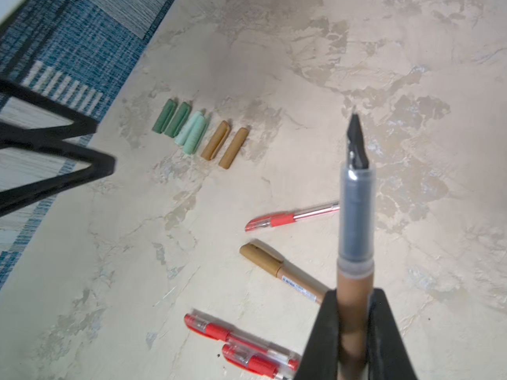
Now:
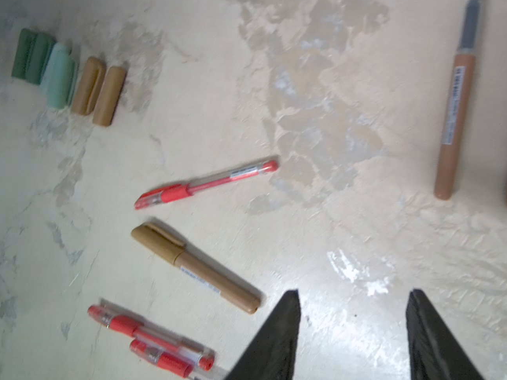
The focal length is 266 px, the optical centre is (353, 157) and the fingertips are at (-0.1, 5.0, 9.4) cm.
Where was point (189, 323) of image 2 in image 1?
[277, 330]
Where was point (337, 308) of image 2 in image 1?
[414, 313]
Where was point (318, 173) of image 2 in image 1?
[398, 208]
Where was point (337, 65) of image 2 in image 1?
[414, 137]
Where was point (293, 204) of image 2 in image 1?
[378, 230]
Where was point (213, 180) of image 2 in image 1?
[314, 210]
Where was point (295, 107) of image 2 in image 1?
[382, 163]
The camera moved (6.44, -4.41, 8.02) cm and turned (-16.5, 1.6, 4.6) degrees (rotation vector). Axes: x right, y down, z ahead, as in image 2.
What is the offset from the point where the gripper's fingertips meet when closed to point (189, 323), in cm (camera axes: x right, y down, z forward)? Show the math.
Same point in image 1: (277, 330)
Lens distortion: small
Without the rotation = (277, 330) rotated by (16.5, -1.6, -4.6) degrees = (289, 242)
Parallax in x = 289 - 189 = 100 px
Pixels from centre = 289 - 353 = -64 px
Depth = (focal length · move right - pixels from centre · move ahead) / parallax = (266 · 6.44 - (-64) · 8.02) / 100 = (1713.04 - (-513.28)) / 100 = 2226.32 / 100 = 22.3 cm
Right of the camera ≈ -13.9 cm
Down from the camera ≈ 13.1 cm
From the fingertips = (right, down, depth) - fingertips = (-13.9, 13.1, 22.3) - (-0.1, 5.0, 9.4) = (-13.8, 8.1, 12.9) cm
Between the fingers? no
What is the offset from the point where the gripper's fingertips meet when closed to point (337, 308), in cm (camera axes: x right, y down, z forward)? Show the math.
Same point in image 1: (414, 313)
Lens distortion: small
Without the rotation = (414, 313) rotated by (16.5, -1.6, -4.6) degrees = (408, 218)
Parallax in y = 218 - 308 = -90 px
Pixels from centre = 218 - 157 = 61 px
Depth = (focal length · move down - pixels from centre · move ahead) / parallax = (266 · (-4.41) - 61 · 8.02) / (-90) = (-1173.06 - 489.22) / (-90) = -1662.28 / (-90) = 18.5 cm
Right of the camera ≈ -1.1 cm
Down from the camera ≈ 9.9 cm
From the fingertips = (right, down, depth) - fingertips = (-1.1, 9.9, 18.5) - (-0.1, 5.0, 9.4) = (-1.0, 4.9, 9.1) cm
Between the fingers? no
